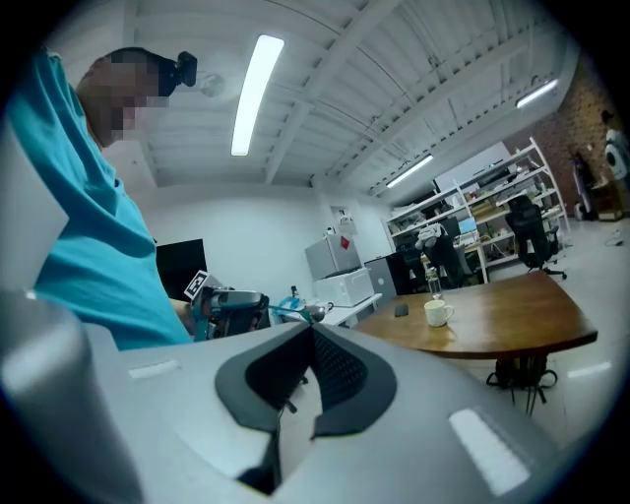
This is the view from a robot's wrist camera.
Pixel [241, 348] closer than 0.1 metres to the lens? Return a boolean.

true

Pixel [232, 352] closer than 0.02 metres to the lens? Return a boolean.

false

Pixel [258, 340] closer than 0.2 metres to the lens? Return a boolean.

true

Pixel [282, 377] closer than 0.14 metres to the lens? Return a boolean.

true

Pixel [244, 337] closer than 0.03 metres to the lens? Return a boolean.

false

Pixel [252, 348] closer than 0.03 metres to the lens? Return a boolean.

false

